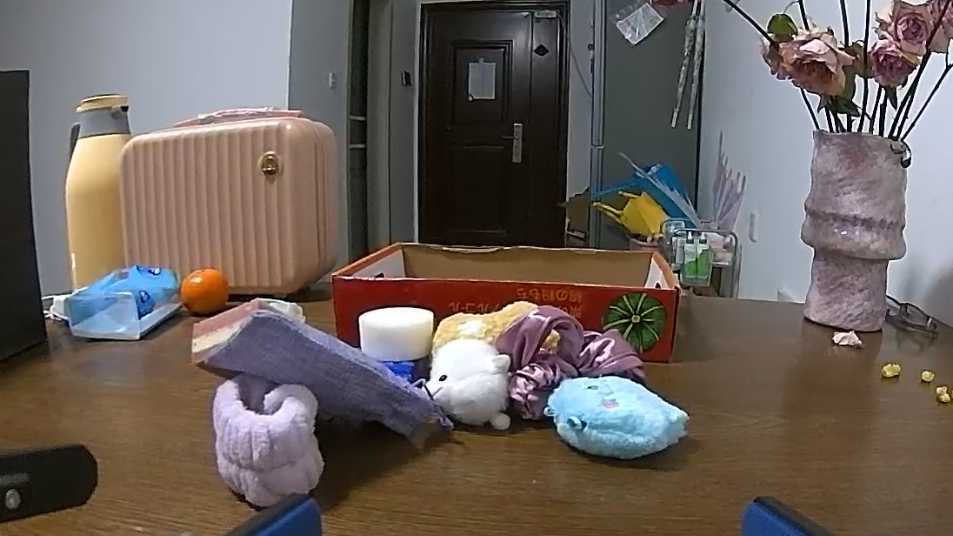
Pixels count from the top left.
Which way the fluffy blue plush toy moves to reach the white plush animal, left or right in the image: left.
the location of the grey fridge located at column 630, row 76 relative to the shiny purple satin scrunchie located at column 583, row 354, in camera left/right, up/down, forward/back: 46.3 centimeters right, 142.9 centimeters up and 266.1 centimeters forward
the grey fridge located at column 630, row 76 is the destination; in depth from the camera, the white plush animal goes farther
